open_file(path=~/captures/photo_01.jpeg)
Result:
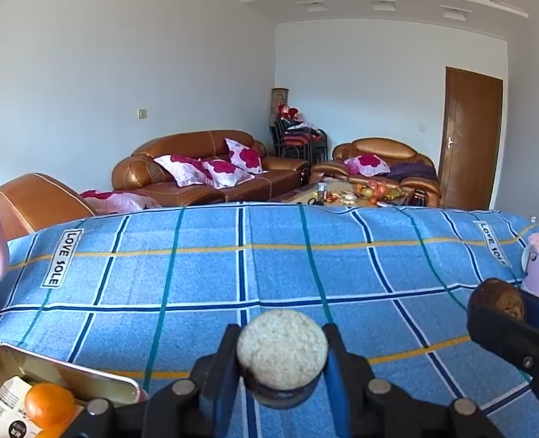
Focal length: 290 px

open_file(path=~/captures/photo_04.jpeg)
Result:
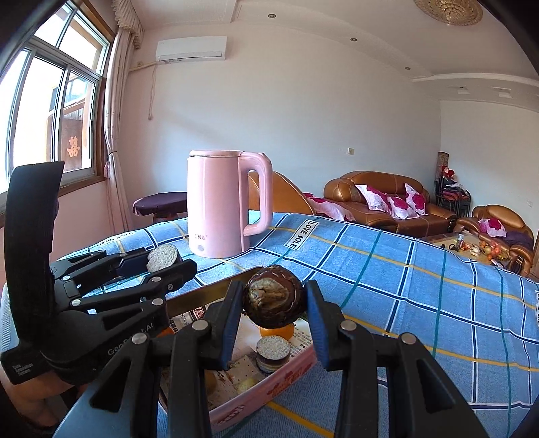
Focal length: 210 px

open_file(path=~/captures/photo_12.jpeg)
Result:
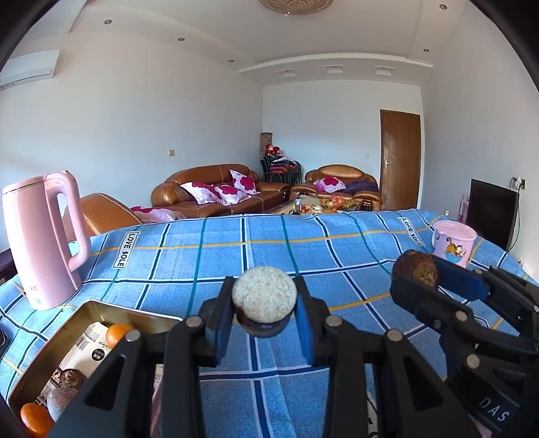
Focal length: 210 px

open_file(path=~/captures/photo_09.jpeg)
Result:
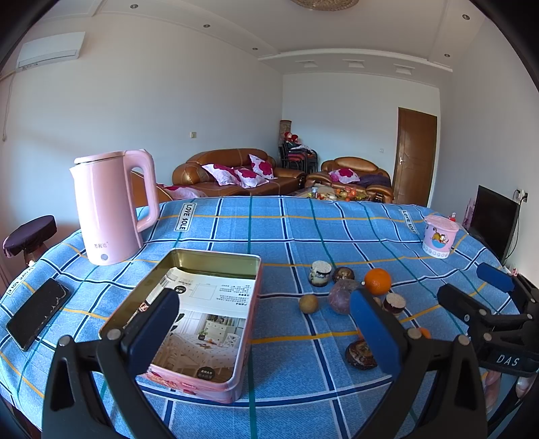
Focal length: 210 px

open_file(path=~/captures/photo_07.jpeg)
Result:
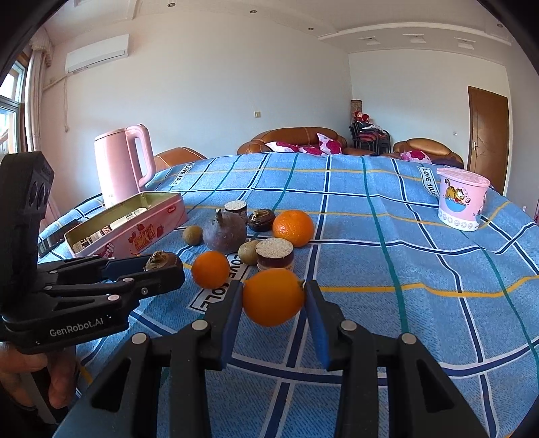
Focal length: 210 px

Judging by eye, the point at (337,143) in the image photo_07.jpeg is 2.96 m from the camera.
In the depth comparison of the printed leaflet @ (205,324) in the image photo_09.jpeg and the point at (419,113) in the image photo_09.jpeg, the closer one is the printed leaflet @ (205,324) in the image photo_09.jpeg.
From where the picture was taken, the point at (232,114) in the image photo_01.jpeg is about 3.58 m away.
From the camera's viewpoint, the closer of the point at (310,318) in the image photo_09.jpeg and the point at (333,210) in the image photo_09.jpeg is the point at (310,318) in the image photo_09.jpeg.
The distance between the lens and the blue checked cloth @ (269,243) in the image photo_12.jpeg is 0.36 m.
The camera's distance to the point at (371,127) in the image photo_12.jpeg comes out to 3.33 m.
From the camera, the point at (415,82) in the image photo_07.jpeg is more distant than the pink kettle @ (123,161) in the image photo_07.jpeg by 1.99 m.
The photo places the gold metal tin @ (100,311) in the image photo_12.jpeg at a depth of 0.18 m.
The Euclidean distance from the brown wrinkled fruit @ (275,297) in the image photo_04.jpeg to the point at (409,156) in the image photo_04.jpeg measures 3.82 m.
